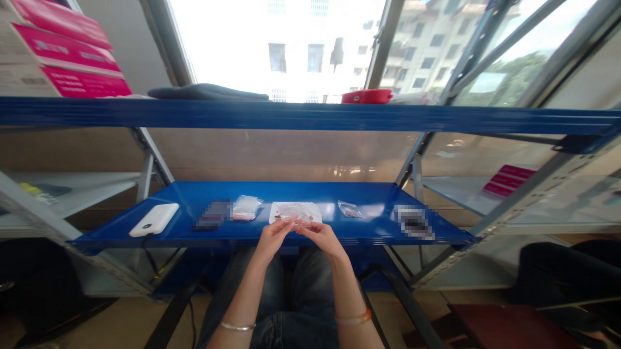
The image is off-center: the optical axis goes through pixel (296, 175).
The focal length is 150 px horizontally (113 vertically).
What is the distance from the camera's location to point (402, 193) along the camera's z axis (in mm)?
793

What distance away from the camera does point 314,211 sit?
1.808ft

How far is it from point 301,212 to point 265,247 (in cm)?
24.1

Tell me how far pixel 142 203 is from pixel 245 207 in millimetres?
448

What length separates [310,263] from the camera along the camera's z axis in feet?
1.633

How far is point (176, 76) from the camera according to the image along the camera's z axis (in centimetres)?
67.9

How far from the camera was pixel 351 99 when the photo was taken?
0.282 m

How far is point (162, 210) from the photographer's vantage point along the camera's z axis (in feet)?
1.644

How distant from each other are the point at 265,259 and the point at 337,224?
2.628 feet

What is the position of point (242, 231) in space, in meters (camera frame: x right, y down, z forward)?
(-0.175, 0.242, 0.500)

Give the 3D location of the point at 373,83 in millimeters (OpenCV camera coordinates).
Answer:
(356, -564, 715)

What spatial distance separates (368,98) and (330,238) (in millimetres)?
363

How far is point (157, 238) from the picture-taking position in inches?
16.97

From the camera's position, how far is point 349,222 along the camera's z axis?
39.41 inches

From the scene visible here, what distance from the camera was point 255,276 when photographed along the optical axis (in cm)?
28.7

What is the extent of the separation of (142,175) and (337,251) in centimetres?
80.0

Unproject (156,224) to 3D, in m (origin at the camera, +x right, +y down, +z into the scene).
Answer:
(-0.401, 0.187, 0.444)
